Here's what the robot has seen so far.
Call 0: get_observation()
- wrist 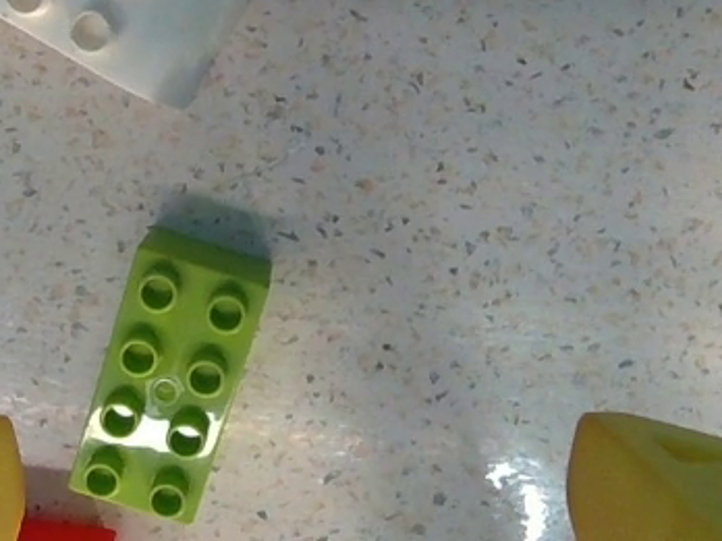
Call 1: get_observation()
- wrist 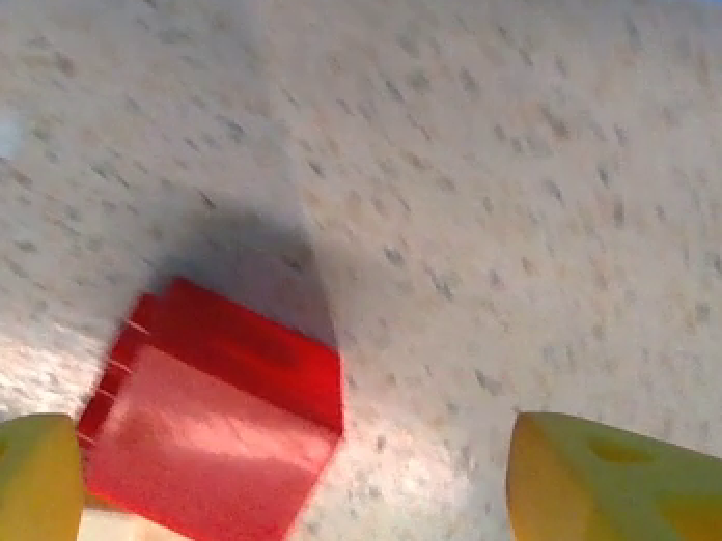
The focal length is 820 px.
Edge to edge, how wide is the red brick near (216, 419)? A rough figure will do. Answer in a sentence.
The red brick near (216, 419) has a width of 4 cm.
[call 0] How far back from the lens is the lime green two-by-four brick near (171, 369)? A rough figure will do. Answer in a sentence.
The distance between the lens and the lime green two-by-four brick near (171, 369) is 19 cm.
